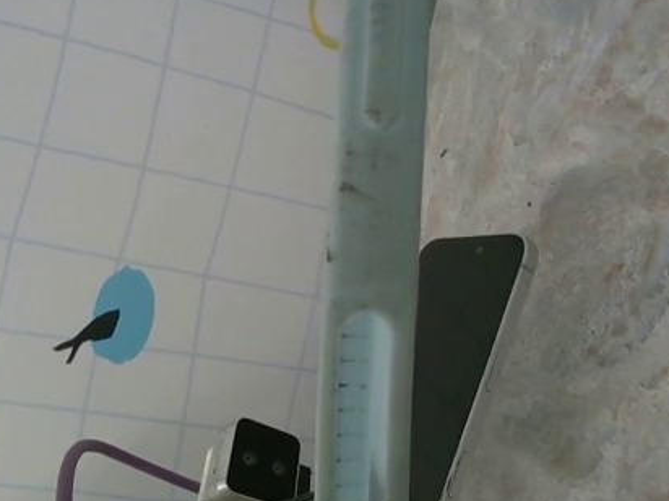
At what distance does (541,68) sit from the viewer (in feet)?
1.166

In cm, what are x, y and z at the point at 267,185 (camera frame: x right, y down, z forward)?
(-6.3, -6.0, 60.3)

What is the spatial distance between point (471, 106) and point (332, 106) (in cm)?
22.3

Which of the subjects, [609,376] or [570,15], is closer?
[609,376]

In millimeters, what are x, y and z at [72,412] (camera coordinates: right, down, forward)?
(-225, 140, 539)

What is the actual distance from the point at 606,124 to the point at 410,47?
24.3 cm

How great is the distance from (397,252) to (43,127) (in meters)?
0.546

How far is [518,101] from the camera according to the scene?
37.1cm

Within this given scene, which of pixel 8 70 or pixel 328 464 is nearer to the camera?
pixel 328 464

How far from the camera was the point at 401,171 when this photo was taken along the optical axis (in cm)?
7.6

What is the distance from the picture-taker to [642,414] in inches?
8.93

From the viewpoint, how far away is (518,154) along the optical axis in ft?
1.170

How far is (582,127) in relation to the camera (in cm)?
30.6

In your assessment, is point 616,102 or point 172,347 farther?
point 172,347

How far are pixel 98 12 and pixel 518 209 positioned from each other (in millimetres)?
419

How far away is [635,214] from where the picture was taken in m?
0.257

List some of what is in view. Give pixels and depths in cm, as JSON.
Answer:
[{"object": "pale blue phone case", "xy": [375, 205], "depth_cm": 7.5}]

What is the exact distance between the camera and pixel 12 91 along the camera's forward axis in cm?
54.2
